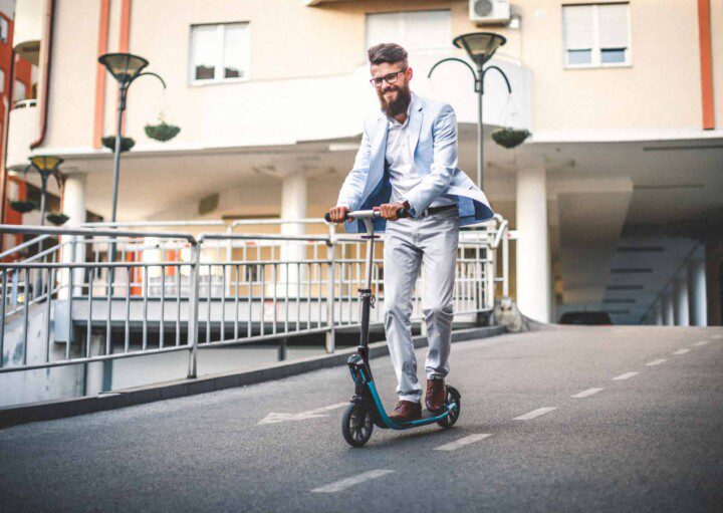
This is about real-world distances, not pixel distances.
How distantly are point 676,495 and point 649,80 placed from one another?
1813 centimetres

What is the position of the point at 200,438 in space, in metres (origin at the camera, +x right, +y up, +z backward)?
(-0.98, -1.11, -5.28)

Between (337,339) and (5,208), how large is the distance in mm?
27417

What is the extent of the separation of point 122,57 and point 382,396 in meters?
9.63

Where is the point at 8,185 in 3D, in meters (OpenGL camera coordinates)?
(-16.08, 3.25, -39.44)

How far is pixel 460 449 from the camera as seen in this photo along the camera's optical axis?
14.9ft

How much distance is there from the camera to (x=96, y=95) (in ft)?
73.8

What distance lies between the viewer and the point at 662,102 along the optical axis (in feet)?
65.3

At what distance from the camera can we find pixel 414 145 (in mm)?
4934

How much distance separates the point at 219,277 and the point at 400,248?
570cm

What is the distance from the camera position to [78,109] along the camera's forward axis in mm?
22609

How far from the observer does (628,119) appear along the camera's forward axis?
65.5 ft

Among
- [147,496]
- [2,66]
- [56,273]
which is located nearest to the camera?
[147,496]

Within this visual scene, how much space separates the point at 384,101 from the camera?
4.91m

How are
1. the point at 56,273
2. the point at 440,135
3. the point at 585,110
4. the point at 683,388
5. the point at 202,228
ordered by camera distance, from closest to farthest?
1. the point at 440,135
2. the point at 683,388
3. the point at 56,273
4. the point at 585,110
5. the point at 202,228

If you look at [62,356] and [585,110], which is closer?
[62,356]

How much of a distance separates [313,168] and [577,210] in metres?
8.42

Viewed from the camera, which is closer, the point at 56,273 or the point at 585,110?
the point at 56,273

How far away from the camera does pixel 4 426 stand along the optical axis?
234 inches

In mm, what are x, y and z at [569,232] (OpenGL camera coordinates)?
(7245, 838, -30109)

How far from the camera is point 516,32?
20797 mm

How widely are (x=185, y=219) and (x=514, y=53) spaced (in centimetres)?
1306

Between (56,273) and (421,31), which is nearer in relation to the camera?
(56,273)
